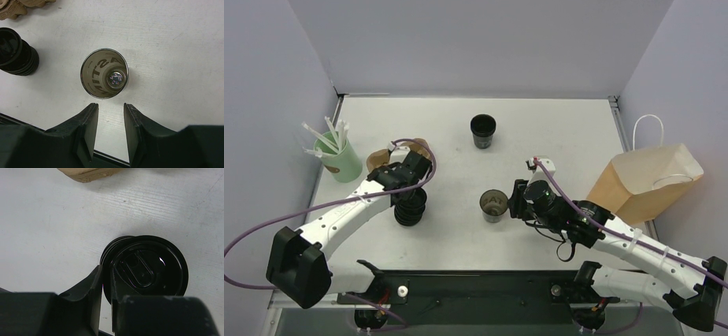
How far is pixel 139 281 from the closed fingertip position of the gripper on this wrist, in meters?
0.043

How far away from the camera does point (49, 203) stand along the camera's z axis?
25.8 cm

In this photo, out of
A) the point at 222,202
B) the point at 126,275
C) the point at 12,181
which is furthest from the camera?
the point at 12,181

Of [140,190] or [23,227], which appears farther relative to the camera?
[23,227]

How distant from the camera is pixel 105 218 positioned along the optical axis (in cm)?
24.0

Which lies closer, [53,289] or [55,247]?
[55,247]

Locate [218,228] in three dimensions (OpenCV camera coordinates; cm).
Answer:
(16.0, -3.7, 20.4)

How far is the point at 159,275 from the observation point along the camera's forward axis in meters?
0.158

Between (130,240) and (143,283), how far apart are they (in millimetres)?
53

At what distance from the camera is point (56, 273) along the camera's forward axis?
29.3cm

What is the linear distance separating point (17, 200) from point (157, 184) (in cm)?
26.7

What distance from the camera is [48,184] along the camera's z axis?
250mm

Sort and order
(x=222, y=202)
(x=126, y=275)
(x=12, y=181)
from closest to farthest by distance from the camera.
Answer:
(x=126, y=275) → (x=222, y=202) → (x=12, y=181)

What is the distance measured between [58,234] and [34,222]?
5.9cm

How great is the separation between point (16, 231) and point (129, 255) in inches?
10.39

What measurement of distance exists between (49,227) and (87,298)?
0.804 ft

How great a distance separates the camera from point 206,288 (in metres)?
0.227

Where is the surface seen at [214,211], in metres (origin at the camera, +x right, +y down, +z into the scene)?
(0.151, -0.062, 0.200)

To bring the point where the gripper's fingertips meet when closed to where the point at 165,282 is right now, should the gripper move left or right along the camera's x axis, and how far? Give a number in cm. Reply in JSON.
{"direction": "right", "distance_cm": 6.6}

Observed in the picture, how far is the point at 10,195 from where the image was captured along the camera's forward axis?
0.902 feet

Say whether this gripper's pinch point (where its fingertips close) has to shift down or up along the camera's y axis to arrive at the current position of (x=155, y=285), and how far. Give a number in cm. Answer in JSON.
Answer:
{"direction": "down", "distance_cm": 1.9}

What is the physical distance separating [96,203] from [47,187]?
0.100 metres

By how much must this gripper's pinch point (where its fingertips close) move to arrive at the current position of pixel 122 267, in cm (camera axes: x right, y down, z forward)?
(1.8, -0.1, 1.2)

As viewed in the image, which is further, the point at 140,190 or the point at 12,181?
the point at 12,181

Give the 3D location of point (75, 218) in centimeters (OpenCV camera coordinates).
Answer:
(-6.6, -6.5, 25.3)

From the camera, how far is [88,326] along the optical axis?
66 mm

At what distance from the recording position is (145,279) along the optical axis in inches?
6.36
